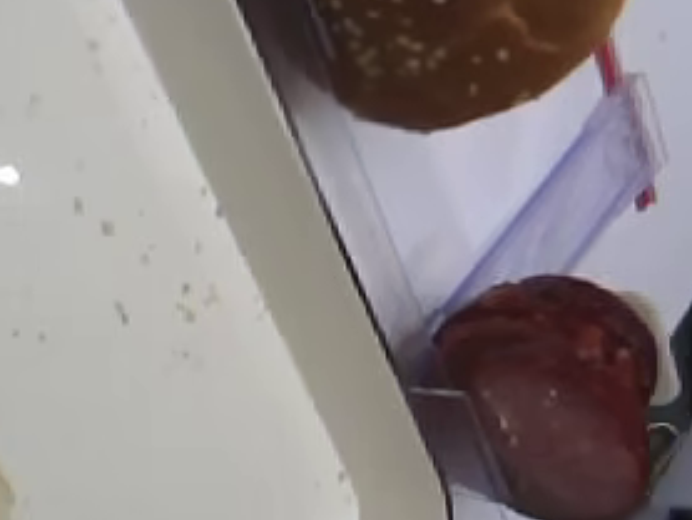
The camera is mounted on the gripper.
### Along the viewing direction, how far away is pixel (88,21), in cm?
Estimated at 25.8 cm.

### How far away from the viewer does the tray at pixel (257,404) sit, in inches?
The tray at pixel (257,404) sits about 11.9 in away.

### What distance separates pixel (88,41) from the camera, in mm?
Roughly 258 mm.

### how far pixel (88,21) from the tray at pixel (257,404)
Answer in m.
0.103 m

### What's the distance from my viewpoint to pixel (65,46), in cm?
About 25.3 cm.

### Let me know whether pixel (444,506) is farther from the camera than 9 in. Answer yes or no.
Yes

